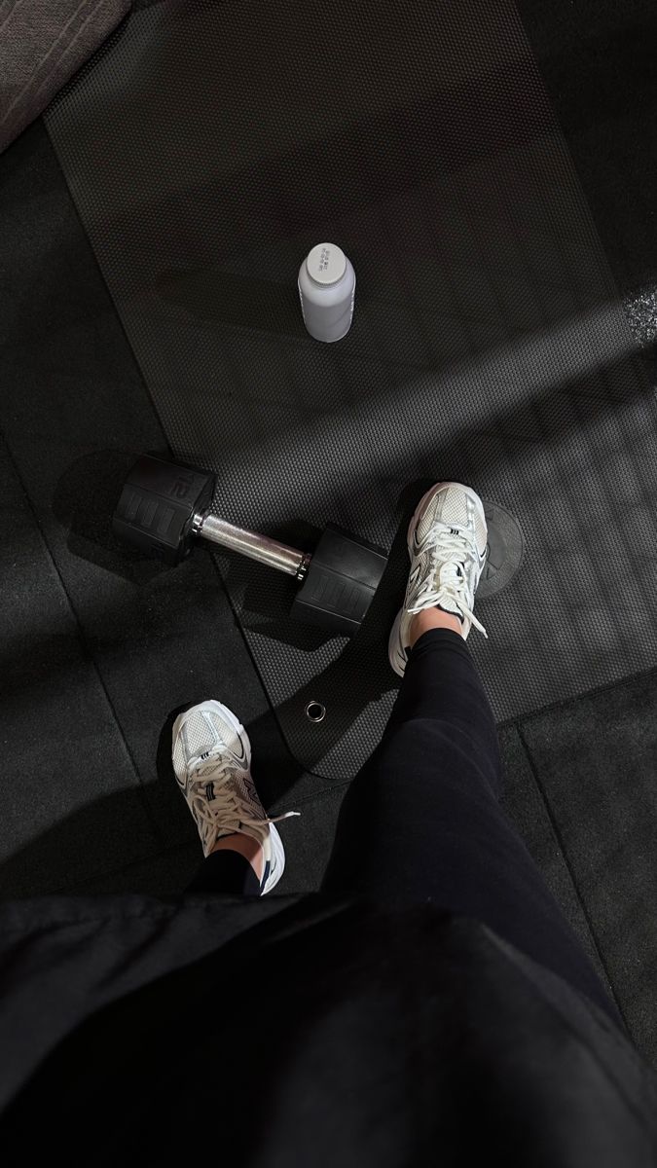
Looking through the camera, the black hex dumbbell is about 1.42 m away.
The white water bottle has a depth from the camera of 1.39 m.
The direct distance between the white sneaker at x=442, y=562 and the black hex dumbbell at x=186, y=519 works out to 0.34 m.
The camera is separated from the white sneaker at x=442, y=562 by 1.46 m.
